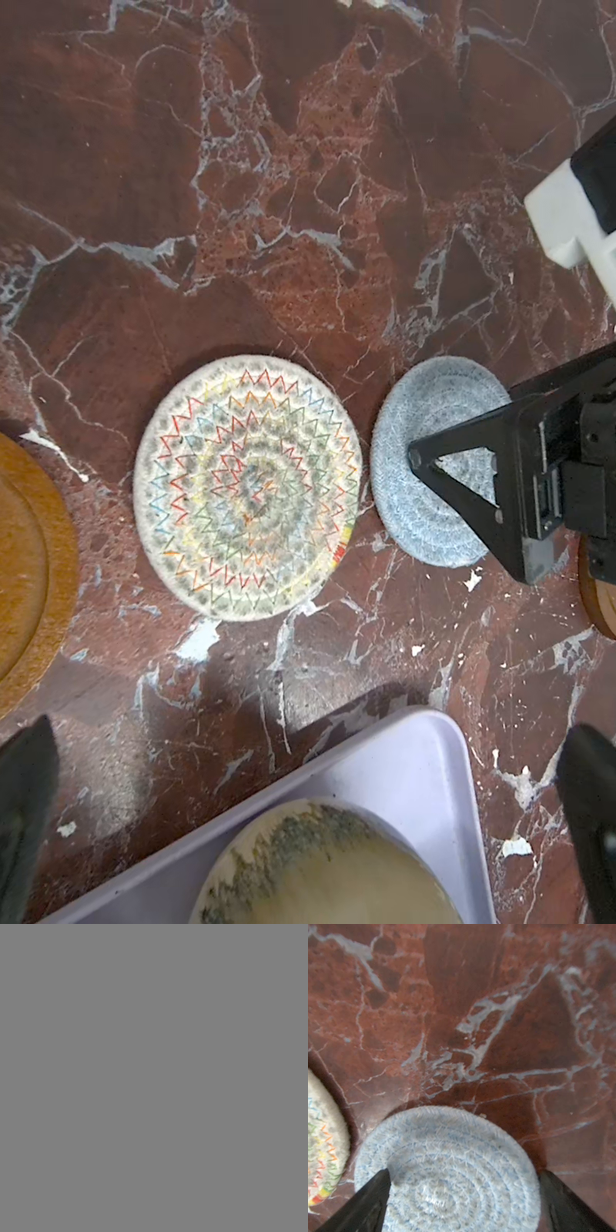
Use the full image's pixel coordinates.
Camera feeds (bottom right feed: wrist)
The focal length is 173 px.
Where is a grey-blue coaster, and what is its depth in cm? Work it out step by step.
Pixel: (448, 1164)
Edge pixels: (354, 1169), (534, 1169)
Size in pixels = 534 - 354 = 180 px
True size ≈ 10.1 cm
Distance = focal length × true size / size in pixels = 173 × 10.1 / 180 = 9.7 cm
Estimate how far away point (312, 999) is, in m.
0.09
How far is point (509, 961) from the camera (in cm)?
7.2
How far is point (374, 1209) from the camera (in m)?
0.08
